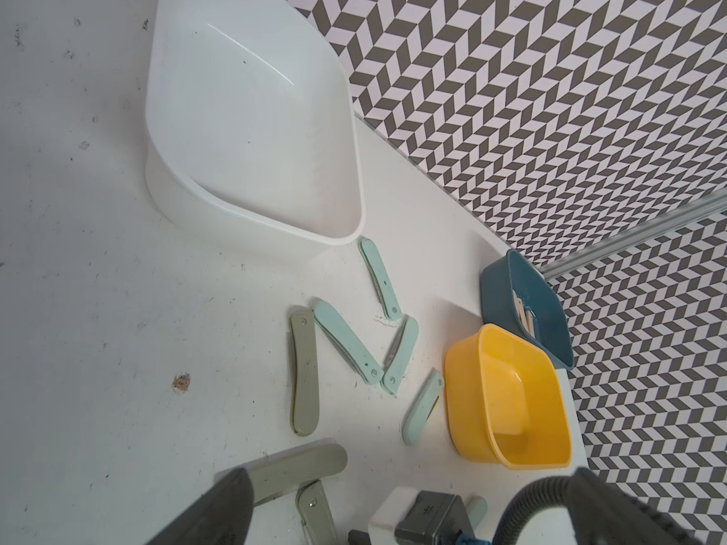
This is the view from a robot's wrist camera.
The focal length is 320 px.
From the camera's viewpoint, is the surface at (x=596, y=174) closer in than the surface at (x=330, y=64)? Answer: no
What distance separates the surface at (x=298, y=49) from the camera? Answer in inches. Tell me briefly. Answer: Along the camera's viewing axis, the surface at (x=298, y=49) is 14.4 inches out.
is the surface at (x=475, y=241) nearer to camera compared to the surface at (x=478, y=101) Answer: no
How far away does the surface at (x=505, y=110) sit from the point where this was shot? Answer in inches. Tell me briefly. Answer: The surface at (x=505, y=110) has a depth from the camera of 19.8 inches.
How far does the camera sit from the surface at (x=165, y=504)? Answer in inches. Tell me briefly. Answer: The range from the camera to the surface at (x=165, y=504) is 7.6 inches.
